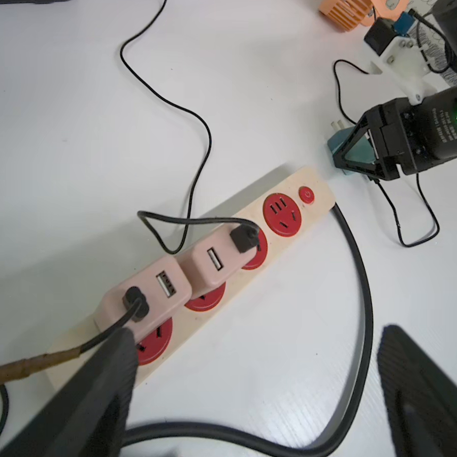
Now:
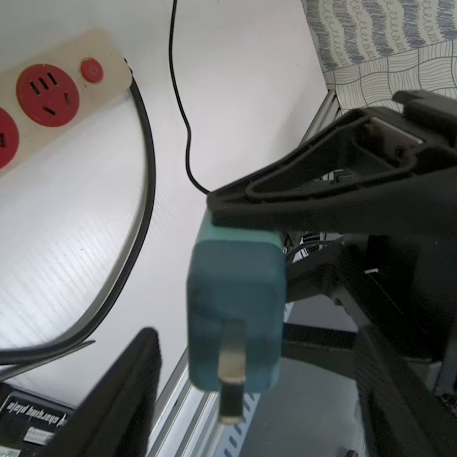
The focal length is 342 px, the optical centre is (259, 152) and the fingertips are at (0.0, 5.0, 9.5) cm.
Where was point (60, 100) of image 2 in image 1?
[289, 217]
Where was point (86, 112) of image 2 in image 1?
[307, 225]
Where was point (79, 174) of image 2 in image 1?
[307, 281]
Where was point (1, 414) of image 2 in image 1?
out of view
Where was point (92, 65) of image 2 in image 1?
[306, 190]
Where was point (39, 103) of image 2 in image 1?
[277, 220]
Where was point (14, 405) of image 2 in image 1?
out of view
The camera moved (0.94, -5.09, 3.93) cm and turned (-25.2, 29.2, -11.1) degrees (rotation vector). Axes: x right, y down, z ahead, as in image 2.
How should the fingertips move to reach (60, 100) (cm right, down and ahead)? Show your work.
In image 1: (289, 217)
Lens distortion: small, but non-square pixels can throw off triangulation
Depth ~ 20.8 cm
Right of the camera ~ -12.1 cm
Down from the camera ~ -3.0 cm
From the fingertips = (right, down, depth) - fingertips = (-12.1, -3.0, 20.8) - (0.0, 5.0, 9.5) = (-12.1, -8.0, 11.3) cm
Between the fingers? no
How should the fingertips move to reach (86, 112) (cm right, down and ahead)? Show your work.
In image 1: (307, 225)
Lens distortion: small, but non-square pixels can throw off triangulation
Depth ~ 22.2 cm
Right of the camera ~ -11.2 cm
Down from the camera ~ -2.4 cm
From the fingertips = (right, down, depth) - fingertips = (-11.2, -2.4, 22.2) - (0.0, 5.0, 9.5) = (-11.2, -7.4, 12.7) cm
Between the fingers? no
